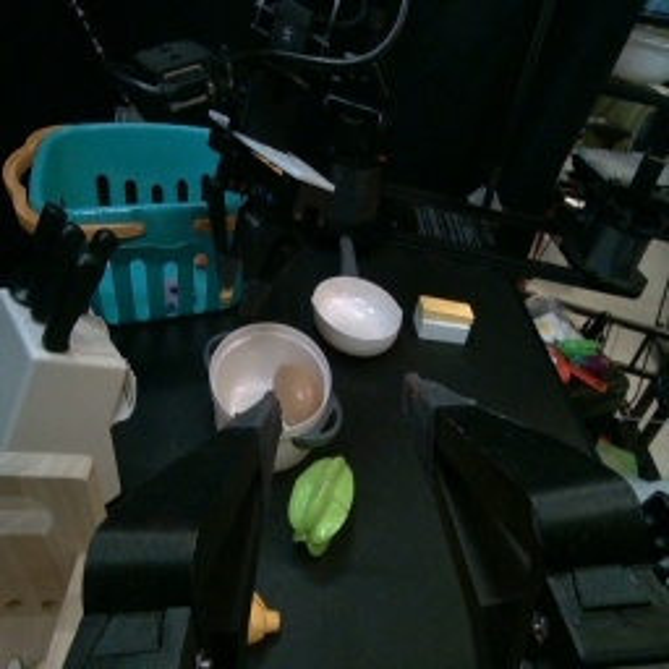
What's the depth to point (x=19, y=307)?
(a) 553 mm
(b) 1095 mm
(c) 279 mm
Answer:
c
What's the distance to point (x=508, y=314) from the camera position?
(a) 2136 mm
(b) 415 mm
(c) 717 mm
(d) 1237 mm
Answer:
c
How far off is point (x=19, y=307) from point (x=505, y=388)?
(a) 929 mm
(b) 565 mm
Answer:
b
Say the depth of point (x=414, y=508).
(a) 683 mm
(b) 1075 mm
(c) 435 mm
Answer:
c
